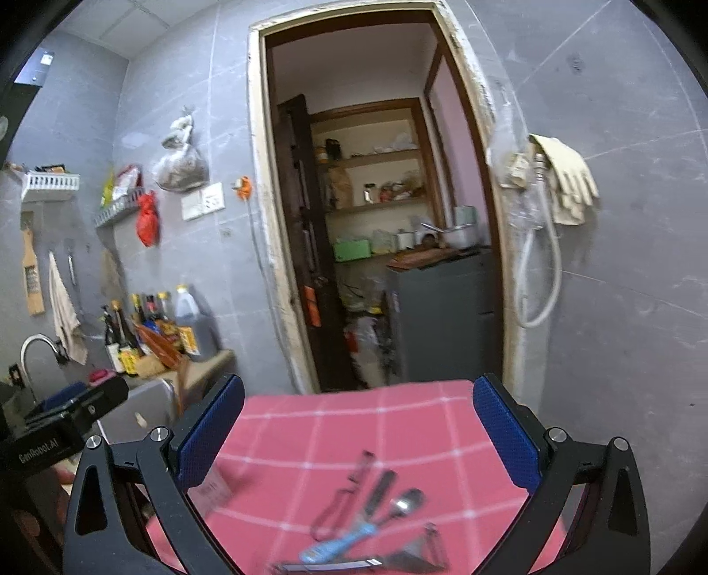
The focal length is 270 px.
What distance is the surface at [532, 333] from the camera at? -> 74.7 cm or so.
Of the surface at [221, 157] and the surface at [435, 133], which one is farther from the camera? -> The surface at [435, 133], it's more distant.
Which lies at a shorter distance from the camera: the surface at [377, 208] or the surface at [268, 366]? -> Looks like the surface at [268, 366].
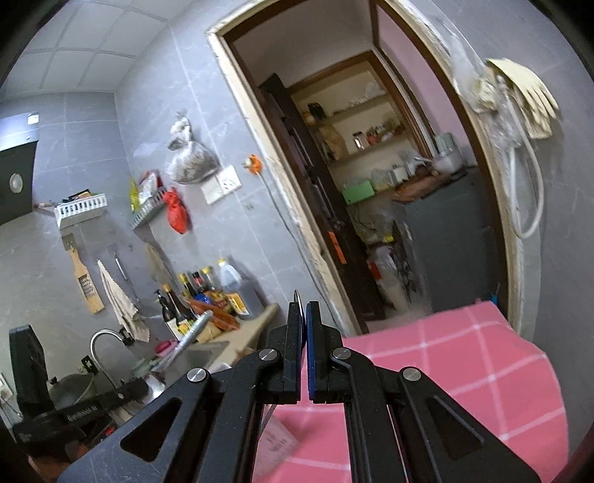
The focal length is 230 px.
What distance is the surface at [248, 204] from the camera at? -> 79.3 cm or so.
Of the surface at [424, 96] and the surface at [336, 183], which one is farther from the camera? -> The surface at [336, 183], it's more distant.
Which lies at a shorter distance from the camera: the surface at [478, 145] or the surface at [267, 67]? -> Looks like the surface at [478, 145].
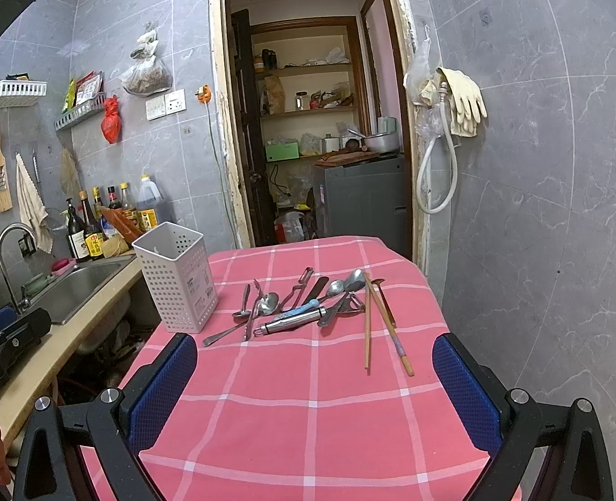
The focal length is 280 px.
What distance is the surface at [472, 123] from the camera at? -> 69.1 cm or so.
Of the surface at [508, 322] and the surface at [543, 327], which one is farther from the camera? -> The surface at [508, 322], it's more distant.
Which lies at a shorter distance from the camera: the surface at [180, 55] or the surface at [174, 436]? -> Looks like the surface at [174, 436].
